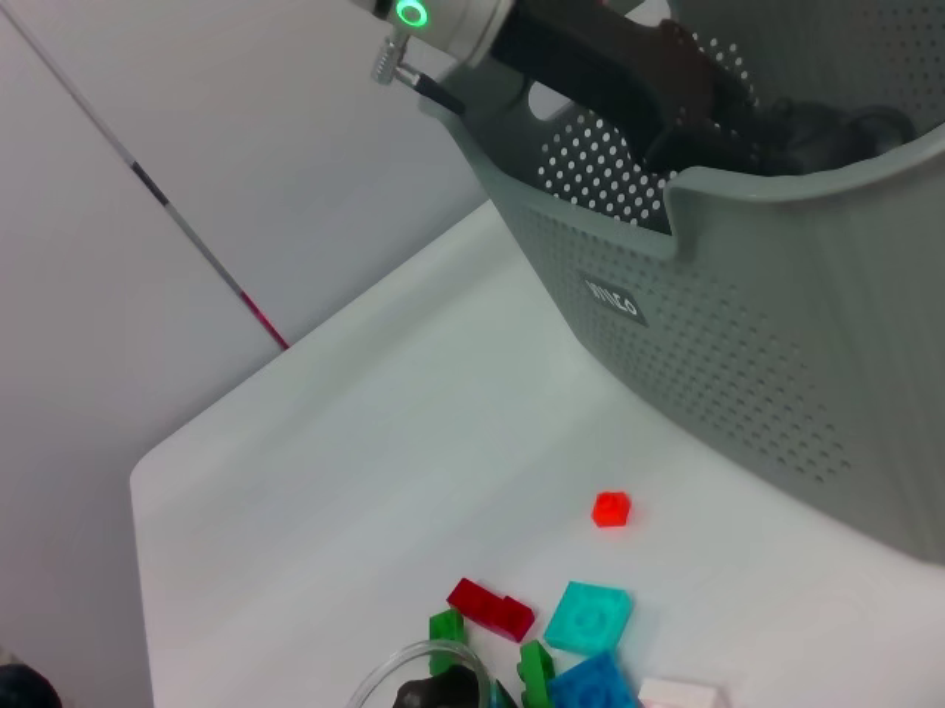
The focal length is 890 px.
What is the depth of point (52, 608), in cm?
87.1
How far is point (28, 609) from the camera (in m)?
0.861
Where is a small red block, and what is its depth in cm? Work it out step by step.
Position in the image: (610, 508)
Edge pixels: (592, 509), (631, 509)
Apparent size = 631 − 592 = 39 px
Real size ≈ 2.0 cm
Depth = focal length × real size ÷ apparent size = 890 × 2.0 ÷ 39 = 45.6 cm
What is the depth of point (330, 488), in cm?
62.8
